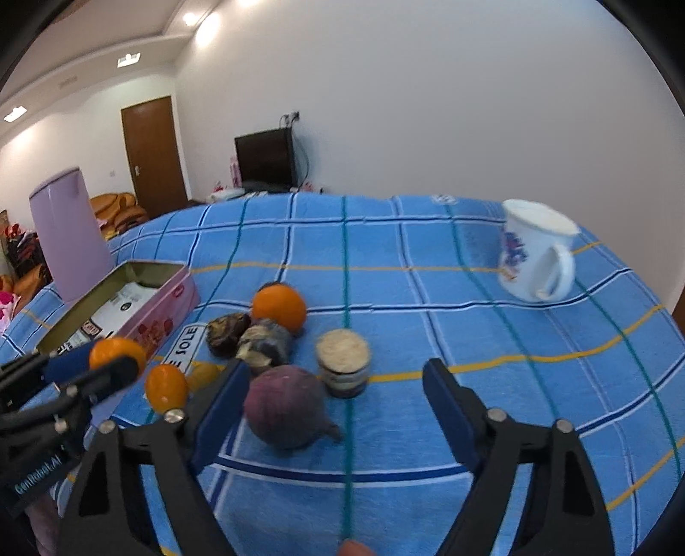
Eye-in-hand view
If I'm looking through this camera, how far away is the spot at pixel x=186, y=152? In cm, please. 322.7 centimeters.
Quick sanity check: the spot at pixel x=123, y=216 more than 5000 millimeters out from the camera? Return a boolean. False
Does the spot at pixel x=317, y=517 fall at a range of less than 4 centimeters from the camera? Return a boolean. False
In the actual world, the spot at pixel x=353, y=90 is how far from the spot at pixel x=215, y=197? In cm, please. 154.3 centimeters.
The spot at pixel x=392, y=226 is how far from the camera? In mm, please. 339 millimeters.
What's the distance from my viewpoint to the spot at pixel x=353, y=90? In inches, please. 45.9 inches.
